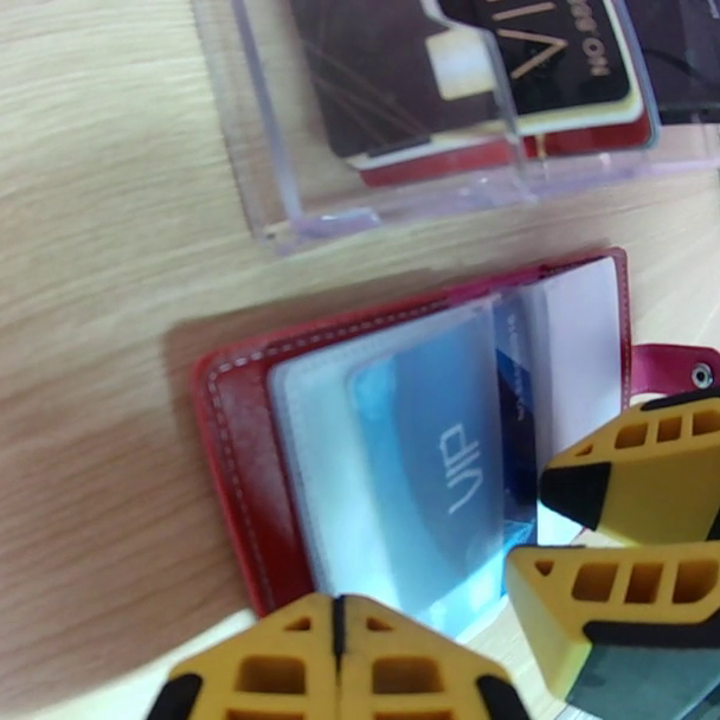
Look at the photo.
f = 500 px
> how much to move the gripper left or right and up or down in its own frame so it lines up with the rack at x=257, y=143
0.016 metres to the left; 0.082 metres up
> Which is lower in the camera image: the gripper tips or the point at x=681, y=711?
the point at x=681, y=711
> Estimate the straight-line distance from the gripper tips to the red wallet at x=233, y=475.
about 0.036 metres
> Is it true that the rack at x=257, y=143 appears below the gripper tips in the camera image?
no
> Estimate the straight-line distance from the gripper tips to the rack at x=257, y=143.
about 0.091 metres
